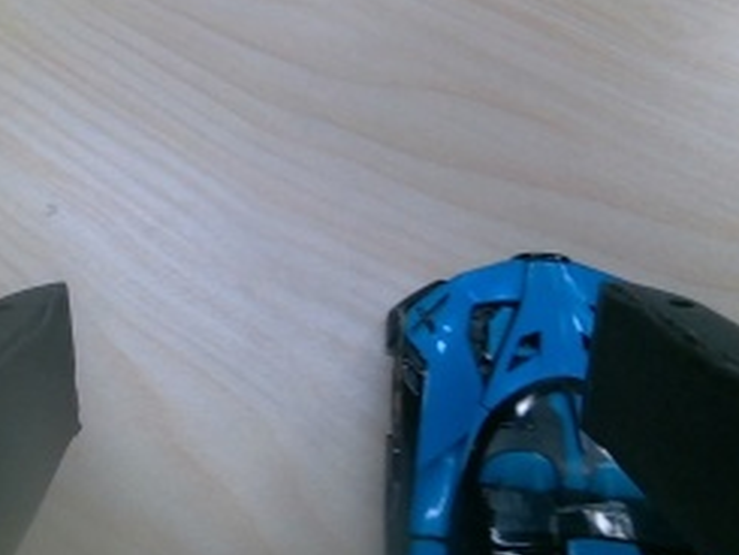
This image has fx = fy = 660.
So how far away from us is point (390,423) in this picture?
(a) 10.9 centimeters
(b) 7.7 centimeters
(c) 15.3 centimeters
(d) 21.5 centimeters
c
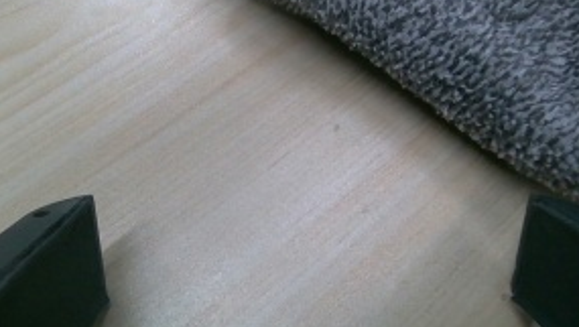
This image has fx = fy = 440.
So how far away from us is point (173,311) in this picture?
(a) 5.8 centimeters
(b) 3.4 centimeters
(c) 9.7 centimeters
(d) 2.1 centimeters
c
